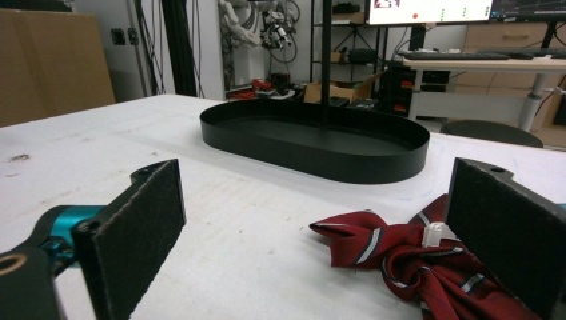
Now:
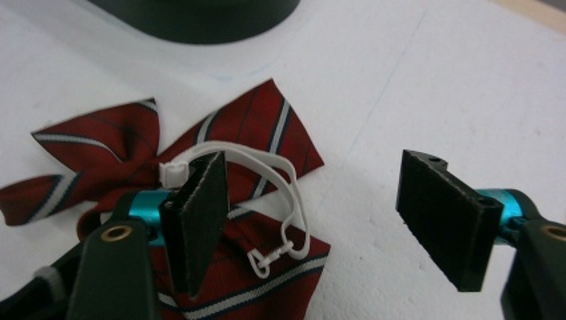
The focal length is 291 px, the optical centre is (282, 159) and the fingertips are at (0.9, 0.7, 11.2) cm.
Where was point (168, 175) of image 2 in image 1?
[431, 234]
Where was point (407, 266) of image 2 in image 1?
out of view
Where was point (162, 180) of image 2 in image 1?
[423, 241]
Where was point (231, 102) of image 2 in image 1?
[427, 205]
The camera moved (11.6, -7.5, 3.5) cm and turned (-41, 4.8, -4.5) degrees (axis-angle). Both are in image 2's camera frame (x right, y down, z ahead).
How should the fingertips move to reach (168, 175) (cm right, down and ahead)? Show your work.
Same point in image 1: (431, 234)
Lens distortion: small
Without the rotation = (431, 234) rotated by (41, -4.8, 4.5) degrees = (412, 27)
Shift in x = 412 - 168 = 244 px
Pixels from centre = 412 - 282 = 130 px
Depth = (focal length · move right - pixels from centre · move ahead) / shift = (291 · 11.6 - 130 · 3.5) / 244 = (3375.6 - 455) / 244 = 2920.6 / 244 = 12.0 cm
Right of the camera = (x - centre x) · depth / focal length = (168 - 282) · 12.0 / 291 = -4.7 cm
Down from the camera = (y - centre y) · depth / focal length = (175 - 159) · 12.0 / 291 = 0.7 cm
Offset = (right, down, depth) - fingertips = (-4.7, 0.7, 12.0) - (0.9, 0.7, 11.2) = (-5.6, 0.0, 0.8) cm
Between the fingers? no
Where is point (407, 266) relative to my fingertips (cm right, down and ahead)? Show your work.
Same point in image 1: out of view, so can't triangulate
Depth by eye ≈ 14.3 cm
Right of the camera = (x - centre x) · depth / focal length = (407 - 282) · 14.3 / 291 = 6.1 cm
Down from the camera = (y - centre y) · depth / focal length = (266 - 159) · 14.3 / 291 = 5.3 cm
Offset = (right, down, depth) - fingertips = (6.1, 5.3, 14.3) - (0.9, 0.7, 11.2) = (5.2, 4.6, 3.1) cm
Between the fingers? no
